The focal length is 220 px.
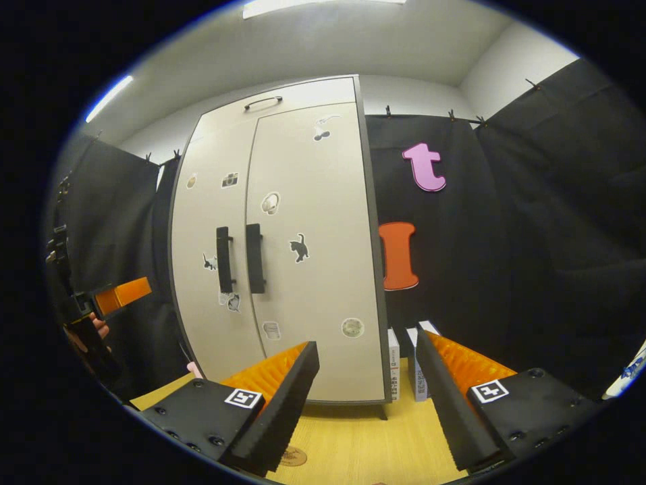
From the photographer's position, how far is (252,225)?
1.257 feet

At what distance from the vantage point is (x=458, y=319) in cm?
77.6

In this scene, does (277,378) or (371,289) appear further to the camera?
(371,289)

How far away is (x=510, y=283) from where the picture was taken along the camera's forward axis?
0.704 m

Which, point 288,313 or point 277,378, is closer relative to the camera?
point 277,378

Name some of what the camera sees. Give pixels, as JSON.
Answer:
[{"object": "counter", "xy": [360, 438]}, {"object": "small boxes", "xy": [420, 382]}]

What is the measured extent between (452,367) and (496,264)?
960 millimetres

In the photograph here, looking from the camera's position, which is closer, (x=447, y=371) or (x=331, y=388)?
(x=447, y=371)

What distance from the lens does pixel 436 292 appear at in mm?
800

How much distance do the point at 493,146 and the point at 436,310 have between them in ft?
3.115

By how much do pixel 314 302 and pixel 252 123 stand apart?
502mm

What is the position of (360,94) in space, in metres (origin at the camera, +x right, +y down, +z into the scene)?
(0.070, -0.422, 0.416)

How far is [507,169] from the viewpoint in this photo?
0.653 meters

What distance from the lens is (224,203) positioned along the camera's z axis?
0.438 m

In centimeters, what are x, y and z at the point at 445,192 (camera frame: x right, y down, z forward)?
(52.5, -25.6, 80.6)

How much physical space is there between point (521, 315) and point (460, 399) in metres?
1.021

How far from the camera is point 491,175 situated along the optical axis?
75.0 centimetres

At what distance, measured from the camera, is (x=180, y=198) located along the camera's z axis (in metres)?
0.479
